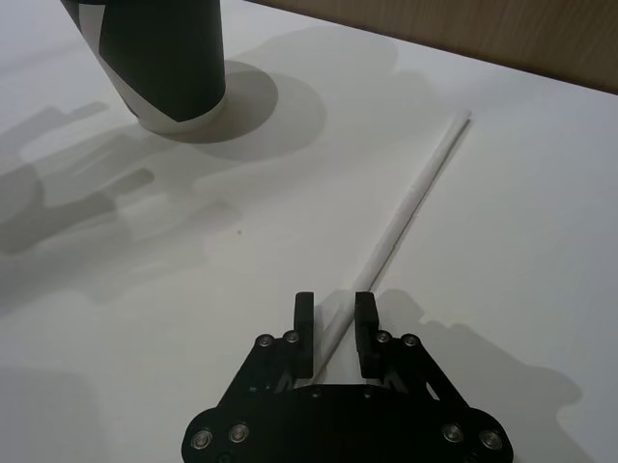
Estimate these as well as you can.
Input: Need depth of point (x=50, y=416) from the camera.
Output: Roughly 152 millimeters
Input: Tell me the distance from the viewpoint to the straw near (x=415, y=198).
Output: Roughly 221 millimeters
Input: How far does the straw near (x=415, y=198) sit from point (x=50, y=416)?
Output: Roughly 204 millimeters
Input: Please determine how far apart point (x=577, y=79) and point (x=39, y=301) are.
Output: Roughly 381 millimeters
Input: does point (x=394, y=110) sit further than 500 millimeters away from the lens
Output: Nope
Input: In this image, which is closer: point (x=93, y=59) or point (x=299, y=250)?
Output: Point (x=299, y=250)
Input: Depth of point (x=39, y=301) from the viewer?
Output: Roughly 183 millimeters
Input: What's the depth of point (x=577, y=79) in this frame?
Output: Roughly 285 millimeters
